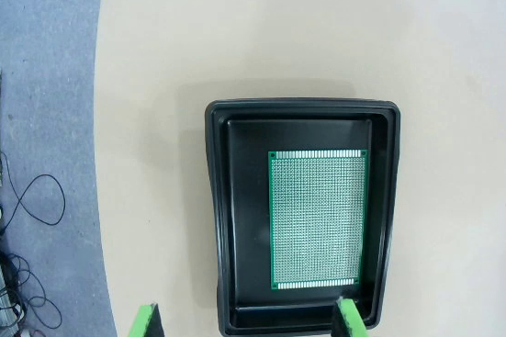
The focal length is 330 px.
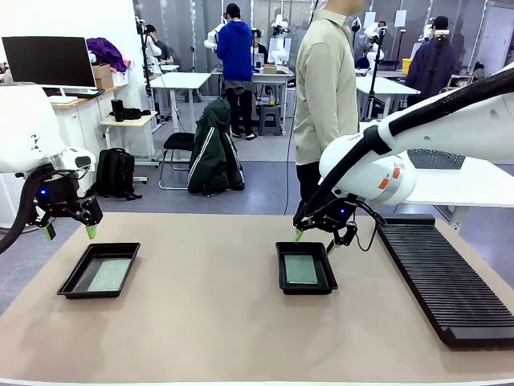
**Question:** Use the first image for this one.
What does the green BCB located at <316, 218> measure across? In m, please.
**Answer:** 0.079 m

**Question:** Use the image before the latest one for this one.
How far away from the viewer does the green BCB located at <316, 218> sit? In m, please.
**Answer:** 0.264 m

